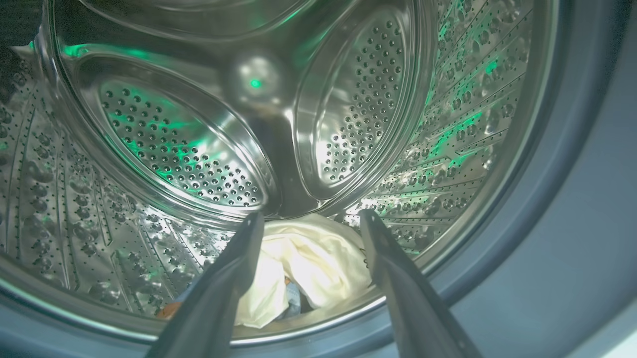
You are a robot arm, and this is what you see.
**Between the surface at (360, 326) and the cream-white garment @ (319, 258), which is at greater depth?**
cream-white garment @ (319, 258)

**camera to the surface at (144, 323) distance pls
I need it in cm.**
15.7

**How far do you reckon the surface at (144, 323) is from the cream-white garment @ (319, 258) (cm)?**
14.6

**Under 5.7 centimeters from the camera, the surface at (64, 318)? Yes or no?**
No

